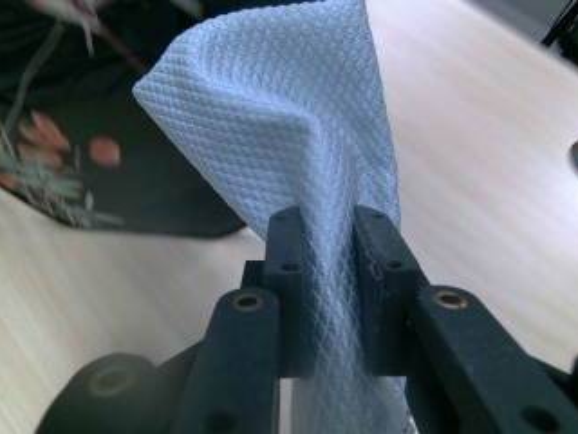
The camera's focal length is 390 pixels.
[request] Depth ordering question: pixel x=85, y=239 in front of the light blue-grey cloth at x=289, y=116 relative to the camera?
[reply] no
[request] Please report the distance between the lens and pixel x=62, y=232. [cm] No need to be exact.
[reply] 27 cm
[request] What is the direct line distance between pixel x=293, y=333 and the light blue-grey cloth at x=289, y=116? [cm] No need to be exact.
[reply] 6 cm
